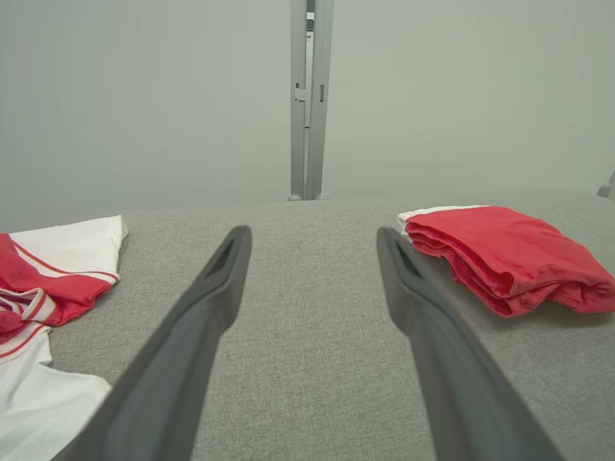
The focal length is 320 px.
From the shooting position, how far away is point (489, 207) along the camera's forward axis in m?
0.360

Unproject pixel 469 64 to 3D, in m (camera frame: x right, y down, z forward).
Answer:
(0.374, -0.382, 0.702)

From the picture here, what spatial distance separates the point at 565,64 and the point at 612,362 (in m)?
0.819

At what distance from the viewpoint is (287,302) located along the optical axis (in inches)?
10.99

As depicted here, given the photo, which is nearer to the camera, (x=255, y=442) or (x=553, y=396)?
(x=255, y=442)

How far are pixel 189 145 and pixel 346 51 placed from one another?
39.5 centimetres

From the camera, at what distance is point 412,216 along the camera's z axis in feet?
1.129

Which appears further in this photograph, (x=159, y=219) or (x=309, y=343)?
(x=159, y=219)

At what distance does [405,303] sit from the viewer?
82mm

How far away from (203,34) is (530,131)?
0.841 meters

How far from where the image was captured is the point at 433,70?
0.695 metres

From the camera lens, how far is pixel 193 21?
57.7cm

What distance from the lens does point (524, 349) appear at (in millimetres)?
247

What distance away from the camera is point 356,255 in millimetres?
340

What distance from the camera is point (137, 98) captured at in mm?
626

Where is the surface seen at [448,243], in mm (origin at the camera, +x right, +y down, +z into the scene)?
(125, 12, 280)

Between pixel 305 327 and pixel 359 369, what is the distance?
0.172 ft

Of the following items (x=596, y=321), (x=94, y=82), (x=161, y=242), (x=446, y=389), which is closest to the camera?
(x=446, y=389)

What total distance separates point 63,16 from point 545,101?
1.088 meters

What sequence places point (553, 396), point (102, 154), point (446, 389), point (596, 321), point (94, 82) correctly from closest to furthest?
point (446, 389) → point (553, 396) → point (596, 321) → point (94, 82) → point (102, 154)

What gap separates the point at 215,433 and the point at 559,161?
1.098m

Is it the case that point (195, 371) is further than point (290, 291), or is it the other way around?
point (290, 291)

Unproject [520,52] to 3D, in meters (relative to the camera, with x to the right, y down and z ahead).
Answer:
(0.500, -0.417, 0.708)
